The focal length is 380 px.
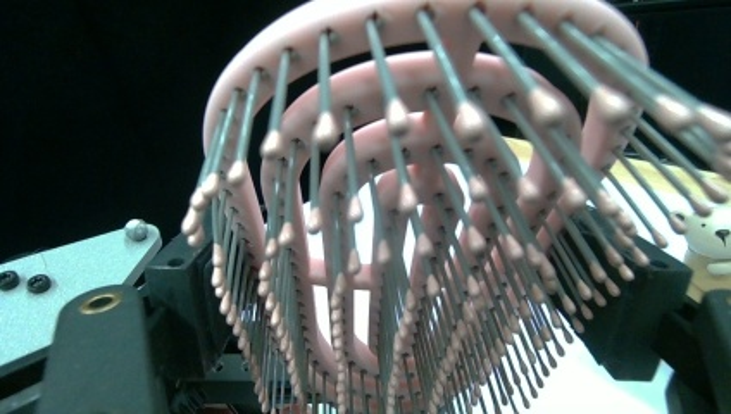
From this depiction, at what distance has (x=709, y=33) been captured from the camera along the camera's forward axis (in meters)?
1.260

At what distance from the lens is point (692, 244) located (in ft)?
0.584

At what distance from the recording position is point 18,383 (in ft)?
0.300

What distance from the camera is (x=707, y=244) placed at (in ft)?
0.556

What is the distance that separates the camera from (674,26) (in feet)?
4.559

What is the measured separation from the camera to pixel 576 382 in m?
0.218

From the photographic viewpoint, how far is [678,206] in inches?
13.31

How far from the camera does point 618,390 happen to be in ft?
0.687
